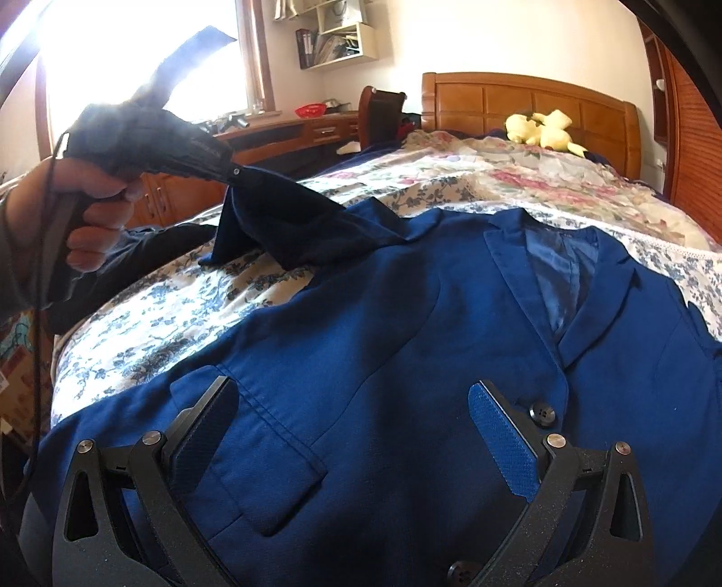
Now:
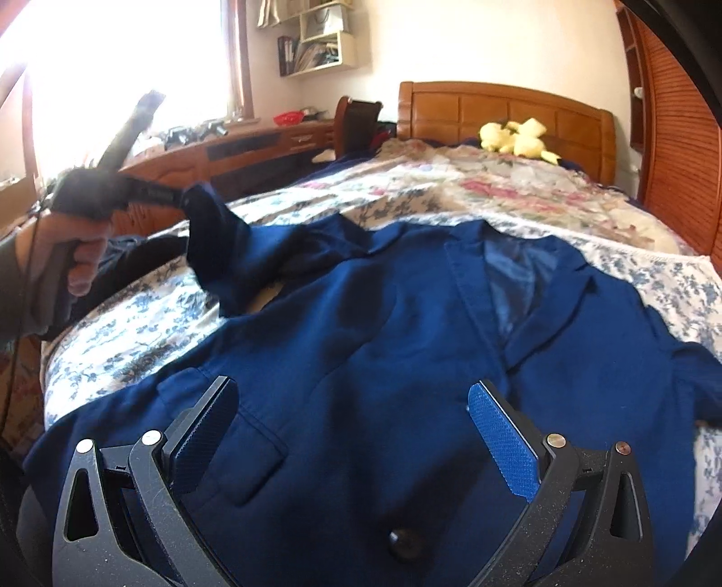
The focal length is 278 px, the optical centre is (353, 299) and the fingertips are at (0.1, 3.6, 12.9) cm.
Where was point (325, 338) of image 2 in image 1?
[365, 331]
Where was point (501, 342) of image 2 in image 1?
[555, 337]
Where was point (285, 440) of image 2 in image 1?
[322, 455]
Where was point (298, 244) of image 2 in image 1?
[331, 229]
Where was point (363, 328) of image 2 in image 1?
[407, 320]
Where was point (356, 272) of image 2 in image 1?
[395, 259]
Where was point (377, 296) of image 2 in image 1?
[419, 286]
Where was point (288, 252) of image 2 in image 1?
[319, 238]
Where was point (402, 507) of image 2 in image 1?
[457, 532]
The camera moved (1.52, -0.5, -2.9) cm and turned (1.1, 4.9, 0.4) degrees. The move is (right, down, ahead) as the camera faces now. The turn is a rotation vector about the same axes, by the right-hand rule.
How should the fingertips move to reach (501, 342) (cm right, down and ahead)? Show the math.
Match in image 1: (555, 337)
Lens distortion: too large to triangulate
Depth ≈ 22.6 cm
Right of the camera ≈ 13.5 cm
Down from the camera ≈ 3.9 cm
Offset = (right, down, depth) − fingertips = (13.5, 3.9, 22.6) − (0.1, 3.6, 12.9) = (13.4, 0.3, 9.7) cm
Between the fingers? no
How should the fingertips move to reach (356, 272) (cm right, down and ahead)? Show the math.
Match in image 1: (395, 259)
Lens distortion: small
Corrected for the turn = (395, 259) rotated by (-1.1, -4.9, -0.4) degrees = (371, 265)
Disparity in x = 371 − 356 = 15 px
Pixels from centre = 371 − 353 = 18 px
Depth = (focal length × move right − pixels from centre × move ahead) / disparity = (278 × 1.52 − 18 × (-2.9)) / 15 = (422.56 − (-52.2)) / 15 = 474.76 / 15 = 31.7 cm
Right of the camera = (x − centre x) × depth / focal length = (356 − 353) × 31.7 / 278 = 0.3 cm
Down from the camera = (y − centre y) × depth / focal length = (272 − 299) × 31.7 / 278 = -3.1 cm
Offset = (right, down, depth) − fingertips = (0.3, -3.1, 31.7) − (0.1, 3.6, 12.9) = (0.2, -6.7, 18.8) cm
Between the fingers? no
